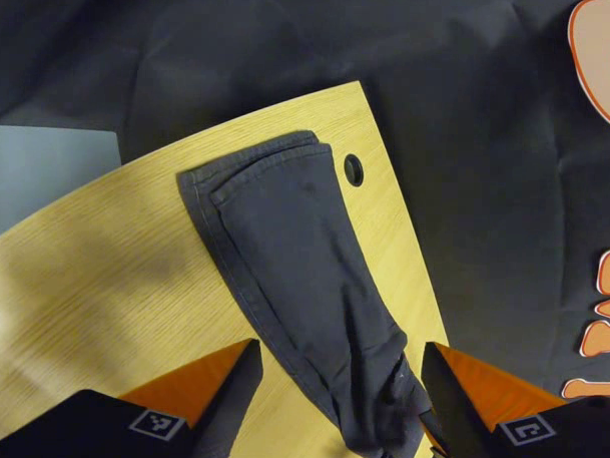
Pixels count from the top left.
- What distance separates point column 87, row 103 from the camera (centimeters)? Reply in plain English.
- 67.1 centimeters or so.
- camera to point column 345, row 420 distance pls
Give it in centimeters. Reply in plain English.
- It's about 40.0 centimeters away.
- how far is it point column 448, row 431 to point column 555, row 233
Give it in centimeters. Reply in plain English.
- About 54.5 centimeters apart.
- which is nearer, point column 499, row 195 or point column 427, row 272
Reply in plain English.
- I'd say point column 499, row 195.
